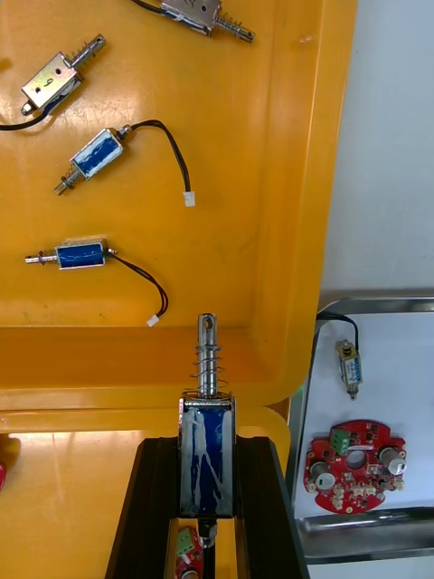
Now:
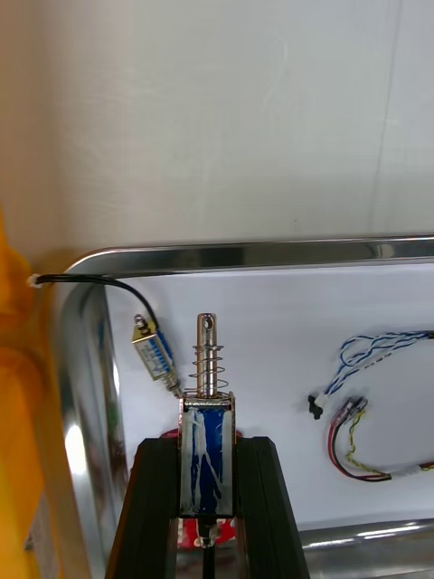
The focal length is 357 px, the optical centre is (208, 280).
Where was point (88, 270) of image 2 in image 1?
[333, 311]
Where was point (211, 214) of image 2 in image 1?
[399, 270]
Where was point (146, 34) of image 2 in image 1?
[380, 150]
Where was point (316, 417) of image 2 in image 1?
out of view
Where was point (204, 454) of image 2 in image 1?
moved
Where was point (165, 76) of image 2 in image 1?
[387, 177]
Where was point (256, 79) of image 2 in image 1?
out of view
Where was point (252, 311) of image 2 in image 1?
[414, 338]
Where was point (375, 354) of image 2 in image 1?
out of view
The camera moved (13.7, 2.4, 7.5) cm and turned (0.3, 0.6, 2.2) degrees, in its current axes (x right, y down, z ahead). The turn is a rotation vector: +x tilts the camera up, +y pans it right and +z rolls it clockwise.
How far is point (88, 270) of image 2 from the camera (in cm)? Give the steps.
Same point in image 1: (333, 311)
Lens distortion: small
Corrected for the turn = (333, 311) rotated by (-0.3, -0.6, -2.2) degrees = (330, 308)
Parallax in x = 330 - 88 = 242 px
Pixels from centre = 330 - 208 = 122 px
Depth = (focal length · move right - pixels from centre · move ahead) / parallax = (357 · 13.7 - 122 · 7.5) / 242 = (4890.9 - 915) / 242 = 3975.9 / 242 = 16.4 cm
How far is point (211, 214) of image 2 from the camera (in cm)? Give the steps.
Same point in image 1: (399, 270)
Lens distortion: small
Corrected for the turn = (399, 270) rotated by (-0.3, -0.6, -2.2) degrees = (394, 265)
Parallax in x = 394 - 211 = 183 px
Pixels from centre = 394 - 208 = 186 px
Depth = (focal length · move right - pixels from centre · move ahead) / parallax = (357 · 13.7 - 186 · 7.5) / 183 = (4890.9 - 1395) / 183 = 3495.9 / 183 = 19.1 cm
